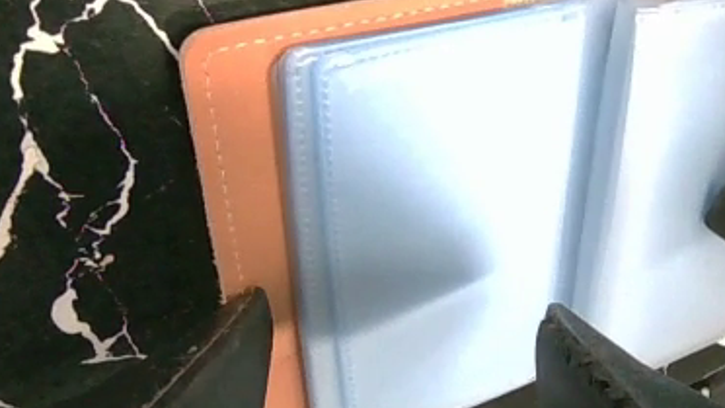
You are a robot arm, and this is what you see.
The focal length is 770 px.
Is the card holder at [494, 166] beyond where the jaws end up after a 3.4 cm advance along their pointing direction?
No.

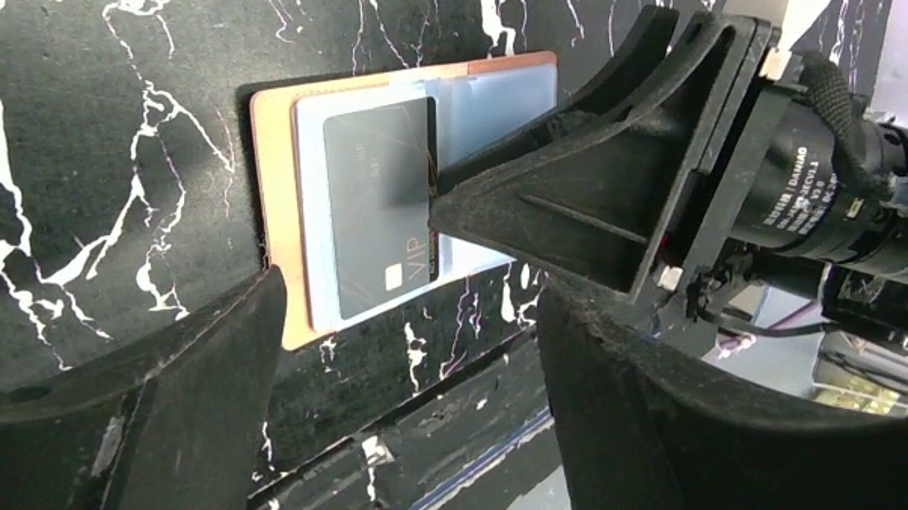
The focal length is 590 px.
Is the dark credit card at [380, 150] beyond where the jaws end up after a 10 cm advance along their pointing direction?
No.

